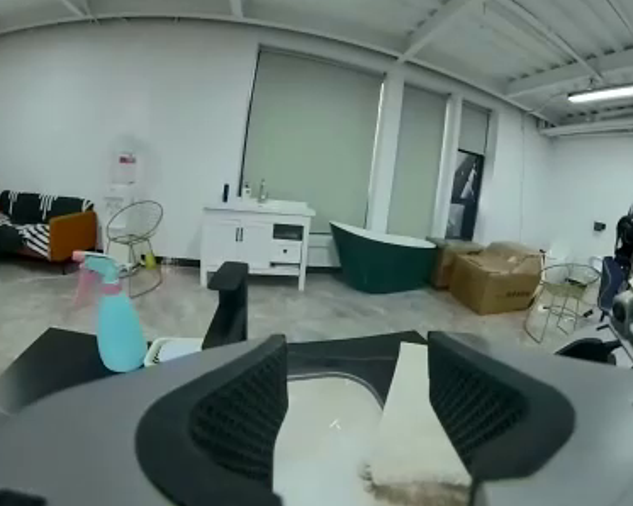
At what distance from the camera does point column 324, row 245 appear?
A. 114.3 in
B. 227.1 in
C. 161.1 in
A.

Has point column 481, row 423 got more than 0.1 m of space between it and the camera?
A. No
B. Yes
A.

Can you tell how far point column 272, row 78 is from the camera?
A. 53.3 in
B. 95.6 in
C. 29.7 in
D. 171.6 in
B.

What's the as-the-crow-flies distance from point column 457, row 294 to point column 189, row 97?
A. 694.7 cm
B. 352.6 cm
B.

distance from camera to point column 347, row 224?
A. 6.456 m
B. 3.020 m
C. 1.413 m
B.

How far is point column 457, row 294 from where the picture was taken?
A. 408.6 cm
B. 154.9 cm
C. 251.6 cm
C.

